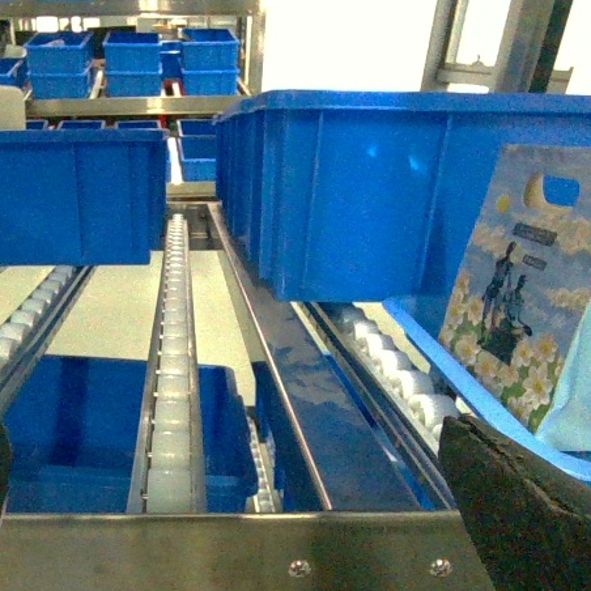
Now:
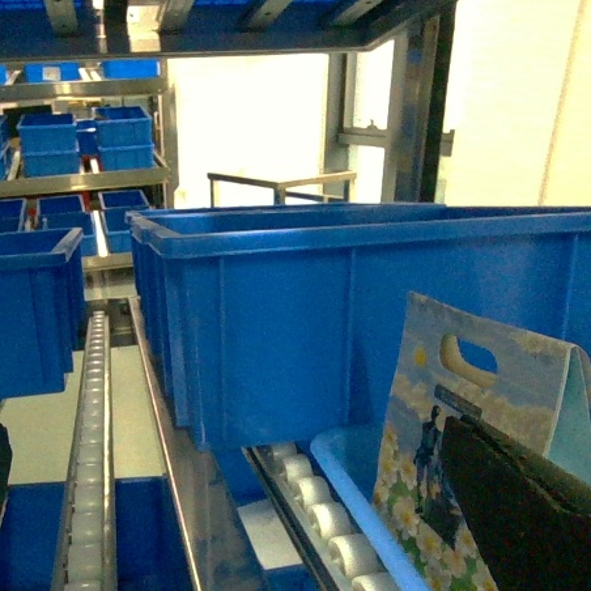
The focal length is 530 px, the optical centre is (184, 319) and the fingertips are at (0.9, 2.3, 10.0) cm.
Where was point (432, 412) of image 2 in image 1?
[507, 249]
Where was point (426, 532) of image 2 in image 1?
[485, 358]
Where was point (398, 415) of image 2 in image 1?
[473, 261]
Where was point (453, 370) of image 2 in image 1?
[534, 207]
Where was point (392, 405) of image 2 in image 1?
[469, 254]
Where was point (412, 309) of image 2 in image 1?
[502, 159]
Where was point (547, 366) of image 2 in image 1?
out of view
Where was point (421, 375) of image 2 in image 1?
[502, 219]
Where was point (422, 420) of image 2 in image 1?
[497, 258]
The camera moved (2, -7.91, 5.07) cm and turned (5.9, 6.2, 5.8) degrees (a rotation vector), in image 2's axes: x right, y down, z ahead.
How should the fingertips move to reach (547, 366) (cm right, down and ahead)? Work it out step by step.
Match in image 1: out of view, so can't triangulate
Estimated depth ≈ 21.5 cm
Right of the camera ≈ 14.9 cm
Down from the camera ≈ 1.9 cm
Offset = (right, down, depth) - fingertips = (14.9, 1.9, 21.5) - (0.9, 2.3, 10.0) = (14.0, -0.4, 11.5) cm
Between the fingers? no
